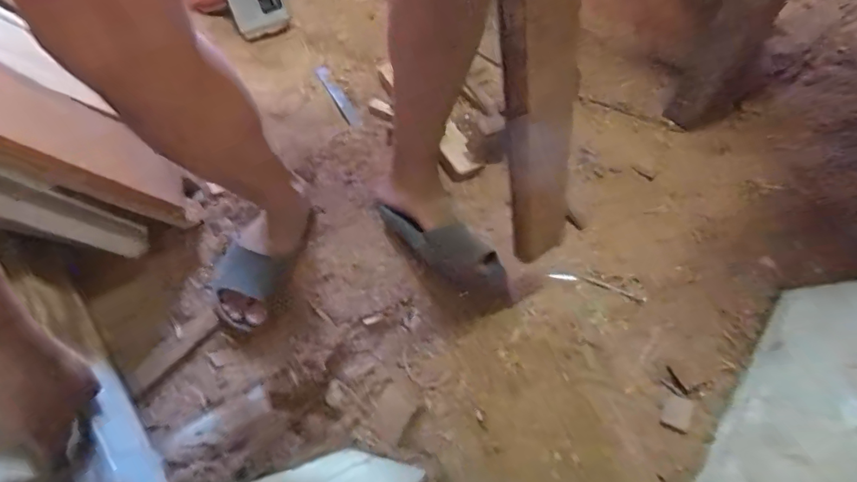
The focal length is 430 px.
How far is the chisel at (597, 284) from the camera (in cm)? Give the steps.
Edges: (549, 273), (645, 300)
Physical span ≈ 16.6 cm
Apparent span = √((645 − 549)² + (300 − 273)²) = 100 px
Depth = focal length × physical span ÷ apparent span = 430 × 16.6 ÷ 100 = 71.4 cm
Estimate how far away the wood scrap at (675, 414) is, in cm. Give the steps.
Edges: (683, 397), (675, 430)
Physical span ≈ 4.9 cm
Apparent span = √((683 − 675)² + (430 − 397)²) = 34 px
Depth = focal length × physical span ÷ apparent span = 430 × 4.9 ÷ 34 = 62.0 cm
